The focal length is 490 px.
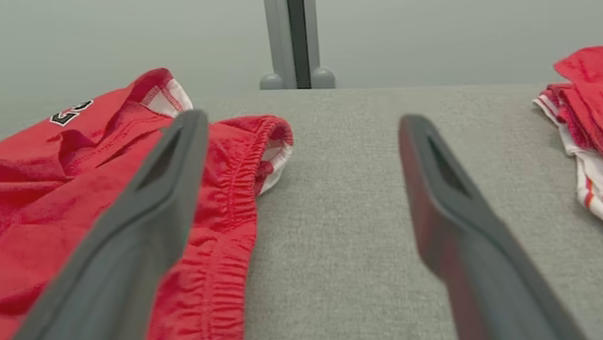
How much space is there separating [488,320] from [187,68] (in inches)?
32.73

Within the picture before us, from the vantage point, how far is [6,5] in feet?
2.686

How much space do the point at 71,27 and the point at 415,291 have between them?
806 millimetres

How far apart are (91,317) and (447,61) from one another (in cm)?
80.7

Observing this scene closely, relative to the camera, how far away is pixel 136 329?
0.072 m

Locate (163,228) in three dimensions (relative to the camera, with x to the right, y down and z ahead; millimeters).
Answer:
(-23, 9, 80)

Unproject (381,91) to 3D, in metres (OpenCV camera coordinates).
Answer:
(0.074, -0.074, 0.451)

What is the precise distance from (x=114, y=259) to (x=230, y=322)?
0.135 metres

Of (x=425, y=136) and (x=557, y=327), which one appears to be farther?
(x=425, y=136)

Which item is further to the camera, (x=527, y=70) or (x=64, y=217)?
(x=527, y=70)

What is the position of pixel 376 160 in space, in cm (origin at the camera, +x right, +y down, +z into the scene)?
(5.1, -0.7, 33.3)

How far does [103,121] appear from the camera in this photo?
335 millimetres

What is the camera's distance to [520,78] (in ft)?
2.611

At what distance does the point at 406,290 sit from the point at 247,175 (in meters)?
0.104

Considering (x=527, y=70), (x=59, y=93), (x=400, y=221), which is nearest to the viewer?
(x=400, y=221)

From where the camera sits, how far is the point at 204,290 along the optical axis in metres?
0.204

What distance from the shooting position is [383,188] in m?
0.303

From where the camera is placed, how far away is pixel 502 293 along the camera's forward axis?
0.070 m

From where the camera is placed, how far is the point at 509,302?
0.069 meters

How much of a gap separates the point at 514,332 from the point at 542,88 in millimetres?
424

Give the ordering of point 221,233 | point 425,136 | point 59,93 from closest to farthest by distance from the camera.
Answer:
point 425,136
point 221,233
point 59,93

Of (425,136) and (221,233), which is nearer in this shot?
(425,136)

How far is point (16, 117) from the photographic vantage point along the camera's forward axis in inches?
18.17
